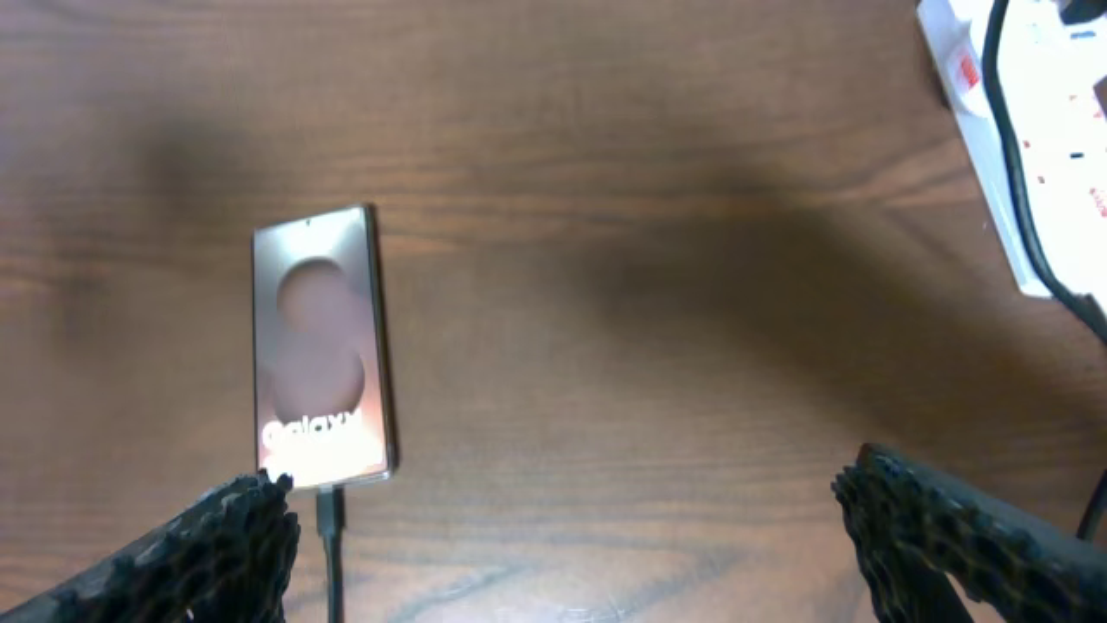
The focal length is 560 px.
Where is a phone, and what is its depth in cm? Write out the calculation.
Pixel: (320, 371)
Opposite edges: (306, 219), (327, 485)
Size in pixels = sqrt((327 - 306)**2 + (485 - 219)**2) = 267 px
Actual size ~ 16.4 cm
Depth = focal length * actual size / size in pixels = 560 * 16.4 / 267 = 34.4 cm
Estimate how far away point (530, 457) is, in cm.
30.3
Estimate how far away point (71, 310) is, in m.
0.357
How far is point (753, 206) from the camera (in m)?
0.336
